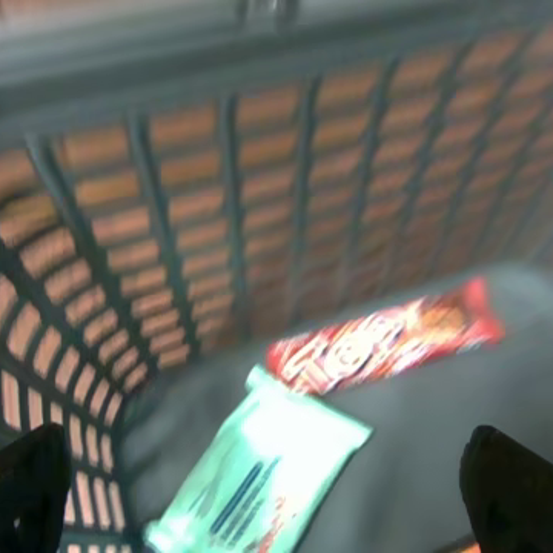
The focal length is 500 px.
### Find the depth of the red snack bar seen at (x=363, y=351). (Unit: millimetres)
355 mm

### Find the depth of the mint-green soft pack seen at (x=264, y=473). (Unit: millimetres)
324 mm

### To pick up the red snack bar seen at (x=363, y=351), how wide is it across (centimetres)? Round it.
5 cm

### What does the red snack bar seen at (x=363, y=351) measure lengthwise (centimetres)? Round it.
17 cm

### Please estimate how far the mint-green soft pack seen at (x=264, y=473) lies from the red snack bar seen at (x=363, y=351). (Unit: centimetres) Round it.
11 cm

